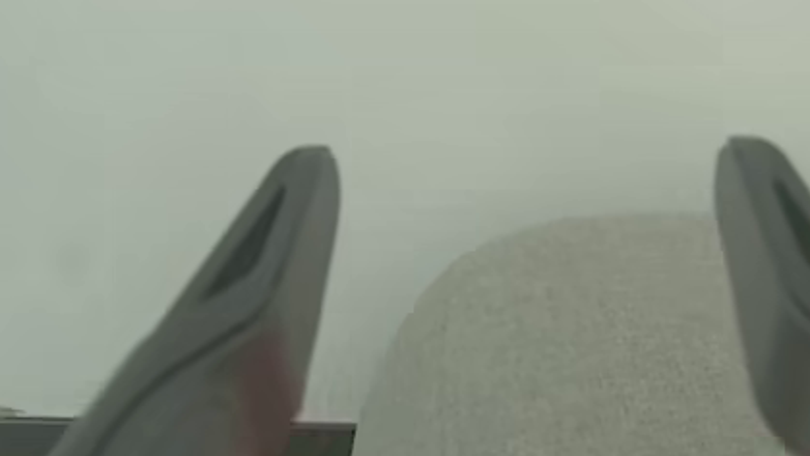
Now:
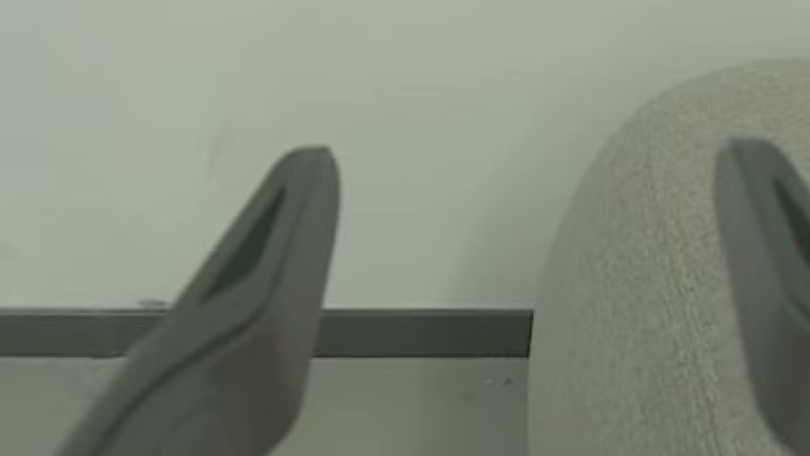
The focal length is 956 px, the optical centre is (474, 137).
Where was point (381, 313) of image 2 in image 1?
hidden
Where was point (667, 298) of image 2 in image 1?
out of view
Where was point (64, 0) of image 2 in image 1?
out of view
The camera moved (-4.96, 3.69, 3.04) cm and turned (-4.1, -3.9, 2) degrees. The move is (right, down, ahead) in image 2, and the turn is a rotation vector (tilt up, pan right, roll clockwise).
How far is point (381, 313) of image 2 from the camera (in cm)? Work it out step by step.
Match in image 1: hidden, so can't triangulate
Estimated depth: about 66.9 cm
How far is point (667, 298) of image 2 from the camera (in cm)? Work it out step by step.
Match in image 1: out of view, so can't triangulate
Estimated depth: about 30.3 cm
